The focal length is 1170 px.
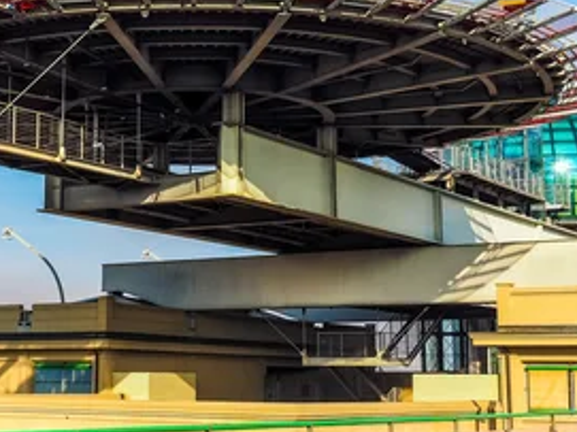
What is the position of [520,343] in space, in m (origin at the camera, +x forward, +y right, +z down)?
(49.30, 9.36, 5.15)

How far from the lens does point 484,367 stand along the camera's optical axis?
80027 millimetres

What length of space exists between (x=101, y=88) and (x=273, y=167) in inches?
328

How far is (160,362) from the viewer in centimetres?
6682

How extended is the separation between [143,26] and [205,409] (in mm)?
14217

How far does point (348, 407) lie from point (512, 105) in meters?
19.5

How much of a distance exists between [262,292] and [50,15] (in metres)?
32.2

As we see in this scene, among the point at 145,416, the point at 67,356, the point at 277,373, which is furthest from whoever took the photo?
the point at 277,373

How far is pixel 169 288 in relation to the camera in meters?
71.7

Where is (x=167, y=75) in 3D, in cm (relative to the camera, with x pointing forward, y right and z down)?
(5054, -528, -613)

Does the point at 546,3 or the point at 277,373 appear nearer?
the point at 546,3

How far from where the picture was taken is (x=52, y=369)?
215 feet

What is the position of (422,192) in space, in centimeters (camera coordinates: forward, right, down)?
(6444, 720, -131)

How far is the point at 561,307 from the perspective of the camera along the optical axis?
49.6 metres

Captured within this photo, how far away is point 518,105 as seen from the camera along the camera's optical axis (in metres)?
57.1

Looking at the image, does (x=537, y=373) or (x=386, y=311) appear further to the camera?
(x=386, y=311)

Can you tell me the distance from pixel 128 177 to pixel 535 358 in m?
18.3

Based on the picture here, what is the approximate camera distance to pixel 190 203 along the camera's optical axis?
50.5m

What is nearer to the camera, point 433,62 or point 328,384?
point 433,62

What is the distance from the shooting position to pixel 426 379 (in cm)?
5622

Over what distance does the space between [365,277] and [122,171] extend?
75.6 feet

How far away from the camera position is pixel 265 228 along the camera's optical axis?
6109 centimetres

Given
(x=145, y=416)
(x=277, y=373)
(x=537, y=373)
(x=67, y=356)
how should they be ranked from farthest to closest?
(x=277, y=373)
(x=67, y=356)
(x=537, y=373)
(x=145, y=416)
